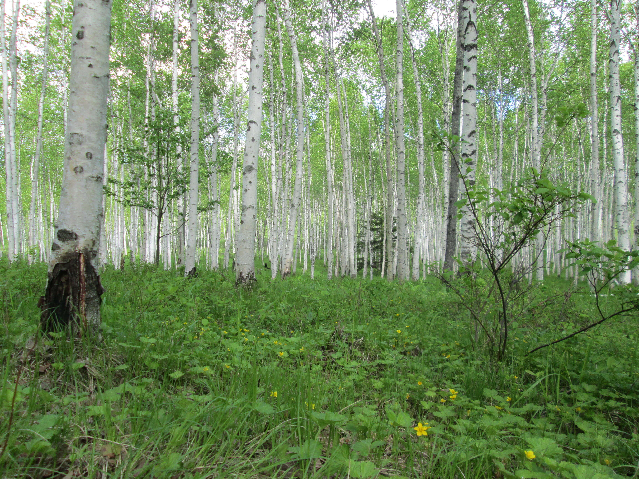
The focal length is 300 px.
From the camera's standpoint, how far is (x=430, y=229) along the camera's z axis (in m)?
21.1

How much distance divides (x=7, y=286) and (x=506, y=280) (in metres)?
5.38

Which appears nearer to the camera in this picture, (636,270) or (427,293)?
(427,293)

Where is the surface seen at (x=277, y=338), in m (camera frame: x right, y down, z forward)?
(-0.37, 0.87, 2.63)

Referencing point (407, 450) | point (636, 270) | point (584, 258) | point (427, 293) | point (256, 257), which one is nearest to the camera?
point (407, 450)

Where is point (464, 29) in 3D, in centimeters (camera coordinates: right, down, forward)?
(275, -400, 570)

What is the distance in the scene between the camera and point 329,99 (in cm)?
1491

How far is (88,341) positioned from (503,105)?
60.5 feet

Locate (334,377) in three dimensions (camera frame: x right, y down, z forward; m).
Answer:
(0.10, 0.96, 2.08)

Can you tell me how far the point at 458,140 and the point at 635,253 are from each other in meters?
1.27

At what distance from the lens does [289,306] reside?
155 inches

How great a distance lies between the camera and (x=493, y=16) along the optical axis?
12.0 m

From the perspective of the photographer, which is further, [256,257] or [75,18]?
[256,257]

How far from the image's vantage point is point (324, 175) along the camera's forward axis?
69.9 ft

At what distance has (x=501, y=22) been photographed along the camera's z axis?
41.0 feet

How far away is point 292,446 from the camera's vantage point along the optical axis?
1.38m

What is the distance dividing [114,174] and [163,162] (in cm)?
486

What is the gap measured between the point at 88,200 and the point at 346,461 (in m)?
2.29

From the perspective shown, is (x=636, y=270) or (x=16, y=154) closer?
(x=636, y=270)

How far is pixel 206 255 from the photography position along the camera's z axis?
70.8 feet

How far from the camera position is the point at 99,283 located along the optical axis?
2.22 metres

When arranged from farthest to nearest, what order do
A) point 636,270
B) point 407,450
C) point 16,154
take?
point 16,154, point 636,270, point 407,450

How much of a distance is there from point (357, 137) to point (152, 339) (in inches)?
748
